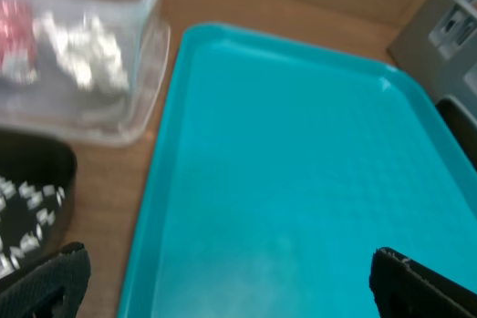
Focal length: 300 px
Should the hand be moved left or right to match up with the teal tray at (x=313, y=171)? I'd say right.
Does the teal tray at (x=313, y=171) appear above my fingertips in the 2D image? Yes.
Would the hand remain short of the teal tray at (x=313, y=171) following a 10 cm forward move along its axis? yes
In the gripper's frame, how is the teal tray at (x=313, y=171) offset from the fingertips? The gripper should go 7.0 cm to the right, 5.3 cm down and 15.1 cm forward.
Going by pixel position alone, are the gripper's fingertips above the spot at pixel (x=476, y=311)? Yes.
